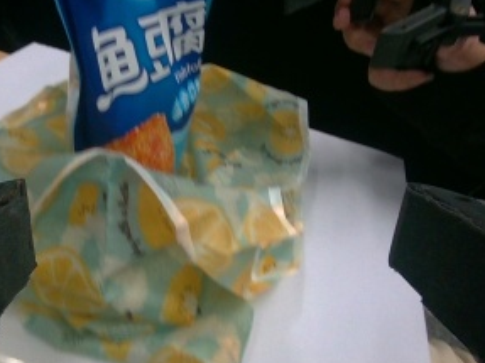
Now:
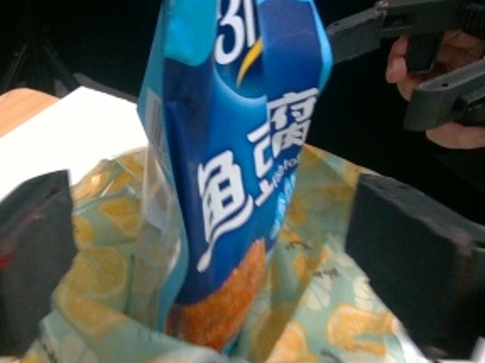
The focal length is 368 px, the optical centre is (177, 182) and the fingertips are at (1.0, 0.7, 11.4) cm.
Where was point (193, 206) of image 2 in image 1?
[87, 55]
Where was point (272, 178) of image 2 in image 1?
[168, 65]
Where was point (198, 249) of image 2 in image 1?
[95, 89]
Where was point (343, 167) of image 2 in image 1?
[249, 86]
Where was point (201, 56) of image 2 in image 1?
out of view
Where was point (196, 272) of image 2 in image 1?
[96, 109]
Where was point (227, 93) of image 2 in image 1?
out of view
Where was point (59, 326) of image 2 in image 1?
[1, 177]
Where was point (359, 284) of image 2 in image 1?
[259, 177]
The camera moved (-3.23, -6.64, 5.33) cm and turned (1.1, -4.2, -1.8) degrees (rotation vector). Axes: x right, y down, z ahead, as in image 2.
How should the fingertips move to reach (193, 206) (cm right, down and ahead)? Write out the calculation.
Match in image 1: (87, 55)
Lens distortion: small
Without the rotation = (87, 55) rotated by (-1.1, 4.2, 1.8) degrees = (119, 62)
Disparity in y = 62 - 206 = -144 px
Pixels from centre = 62 - 182 = -120 px
Depth = (focal length · move down - pixels from centre · move ahead) / disparity = (368 · (-6.64) - (-120) · 5.33) / (-144) = (-2443.52 - (-639.6)) / (-144) = -1803.92 / (-144) = 12.5 cm
Right of the camera = (x - centre x) · depth / focal length = (193 - 177) · 12.5 / 368 = 0.5 cm
Down from the camera = (y - centre y) · depth / focal length = (206 - 182) · 12.5 / 368 = 0.8 cm
Offset = (right, down, depth) - fingertips = (0.5, 0.8, 12.5) - (1.0, 0.7, 11.4) = (-0.5, 0.1, 1.1) cm
Between the fingers? maybe
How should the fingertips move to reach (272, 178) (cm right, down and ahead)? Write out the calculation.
Match in image 1: (168, 65)
Lens distortion: small
Without the rotation = (168, 65) rotated by (-1.1, 4.2, 1.8) degrees = (199, 73)
Disparity in y = 73 - 178 = -105 px
Pixels from centre = 73 - 182 = -109 px
Depth = (focal length · move down - pixels from centre · move ahead) / disparity = (368 · (-6.64) - (-109) · 5.33) / (-105) = (-2443.52 - (-580.97)) / (-105) = -1862.55 / (-105) = 17.7 cm
Right of the camera = (x - centre x) · depth / focal length = (272 - 177) · 17.7 / 368 = 4.6 cm
Down from the camera = (y - centre y) · depth / focal length = (178 - 182) · 17.7 / 368 = -0.2 cm
Offset = (right, down, depth) - fingertips = (4.6, -0.2, 17.7) - (1.0, 0.7, 11.4) = (3.6, -0.9, 6.3) cm
Between the fingers? no
